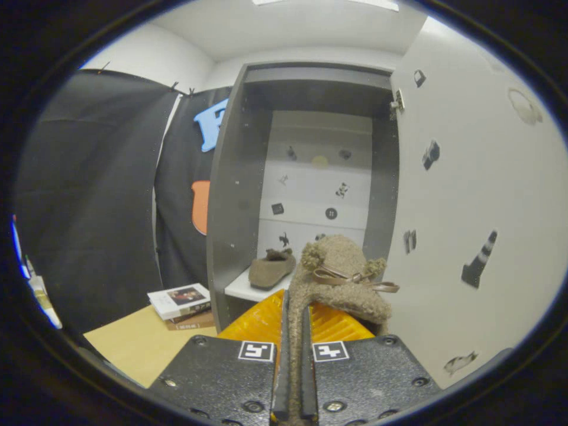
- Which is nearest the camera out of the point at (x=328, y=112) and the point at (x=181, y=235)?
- the point at (x=328, y=112)
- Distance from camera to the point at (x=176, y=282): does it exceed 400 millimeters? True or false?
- true
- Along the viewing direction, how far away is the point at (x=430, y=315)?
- 137 millimeters
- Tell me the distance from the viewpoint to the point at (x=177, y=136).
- 1020 millimeters
